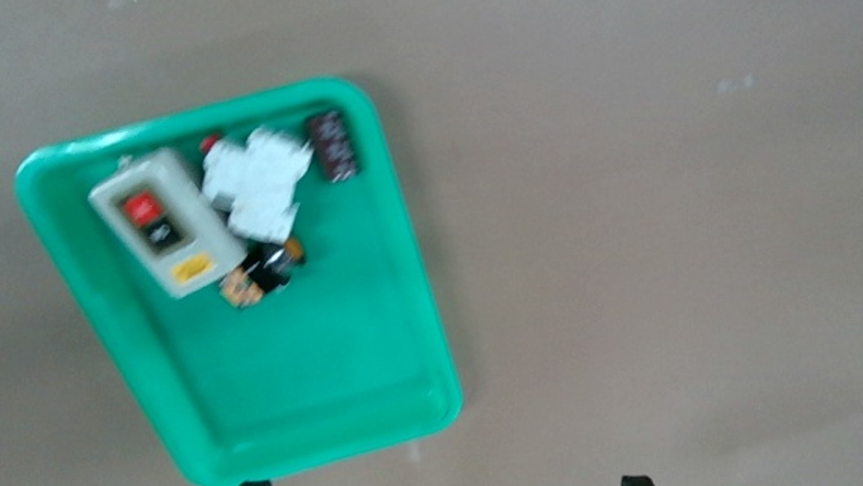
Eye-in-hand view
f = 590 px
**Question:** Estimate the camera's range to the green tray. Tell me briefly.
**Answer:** 54.3 centimeters from the camera.

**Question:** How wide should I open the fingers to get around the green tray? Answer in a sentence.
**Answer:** I'd put it at 26.4 centimeters.

